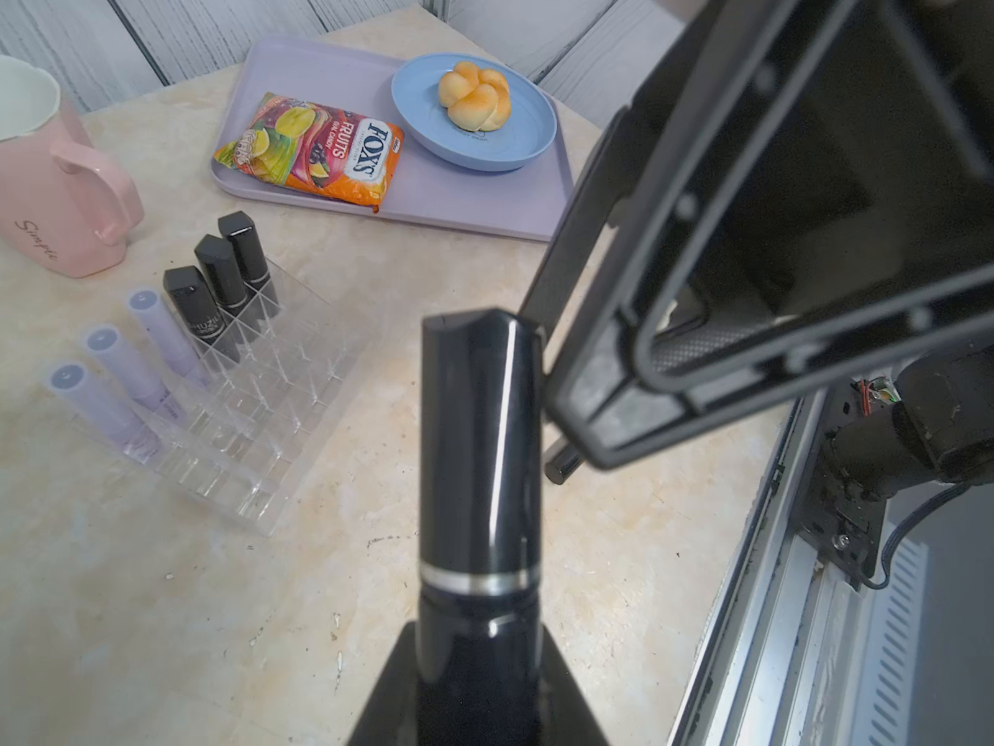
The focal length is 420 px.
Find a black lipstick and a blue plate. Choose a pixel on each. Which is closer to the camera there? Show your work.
Black lipstick: pixel (184, 283), depth ≈ 22.6 cm
Blue plate: pixel (503, 148), depth ≈ 48.0 cm
Comparison: 22.6 < 48.0
Closer: black lipstick
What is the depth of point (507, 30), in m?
0.635
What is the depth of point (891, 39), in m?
0.053
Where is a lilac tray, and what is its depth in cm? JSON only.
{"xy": [445, 195], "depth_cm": 43.7}
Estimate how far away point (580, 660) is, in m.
0.272
